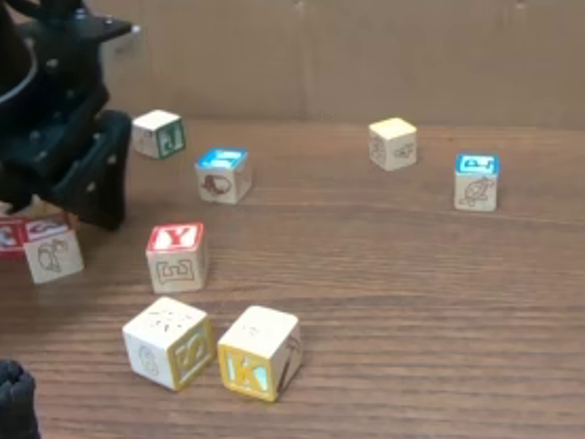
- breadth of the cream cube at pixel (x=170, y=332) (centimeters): 4.3
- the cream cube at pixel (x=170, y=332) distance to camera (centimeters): 33.5
